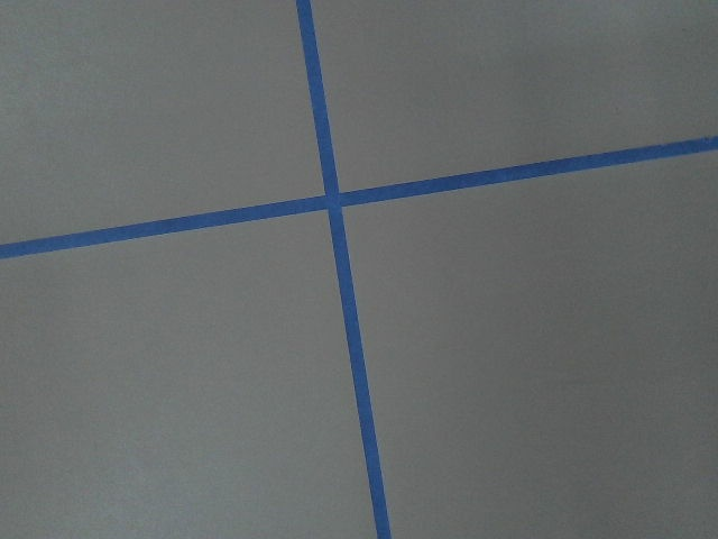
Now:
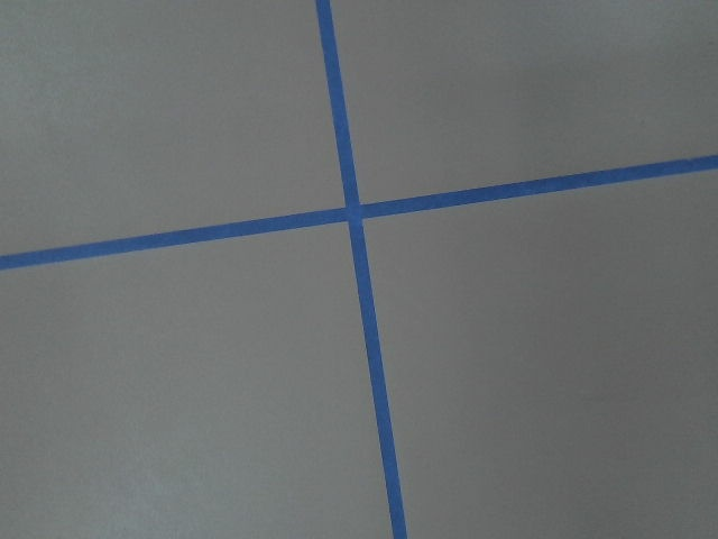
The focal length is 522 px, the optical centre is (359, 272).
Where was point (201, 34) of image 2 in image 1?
[181, 25]
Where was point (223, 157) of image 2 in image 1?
[204, 147]
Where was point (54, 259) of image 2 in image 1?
[37, 250]
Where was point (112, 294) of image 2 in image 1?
[95, 284]
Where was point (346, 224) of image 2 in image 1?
[326, 212]
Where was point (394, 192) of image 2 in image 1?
[373, 180]
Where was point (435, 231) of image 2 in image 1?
[414, 219]
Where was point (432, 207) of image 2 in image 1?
[411, 194]
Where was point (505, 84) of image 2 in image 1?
[481, 73]
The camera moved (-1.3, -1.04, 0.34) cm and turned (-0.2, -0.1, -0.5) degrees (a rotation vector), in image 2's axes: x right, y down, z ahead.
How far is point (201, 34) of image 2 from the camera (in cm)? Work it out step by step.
In image 1: (181, 25)
Lens distortion: small
With the camera's turn undone = (181, 25) rotated by (0.2, 0.1, 0.5) degrees = (184, 21)
Shift in x = 184 - 201 = -17 px
Pixels from centre = 184 - 359 = -175 px
Depth = (focal length × move right - pixels from centre × move ahead) / shift = (522 × (-1.3) - (-175) × 0.34) / (-17) = (-678.6 - (-59.5)) / (-17) = -619.1 / (-17) = 36.4 cm
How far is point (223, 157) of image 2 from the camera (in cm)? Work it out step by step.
In image 1: (204, 147)
Lens distortion: small
With the camera's turn undone = (204, 147) rotated by (0.2, 0.1, 0.5) degrees = (206, 144)
Shift in x = 206 - 223 = -17 px
Pixels from centre = 206 - 359 = -153 px
Depth = (focal length × move right - pixels from centre × move ahead) / shift = (522 × (-1.3) - (-153) × 0.34) / (-17) = (-678.6 - (-52.02)) / (-17) = -626.58 / (-17) = 36.9 cm
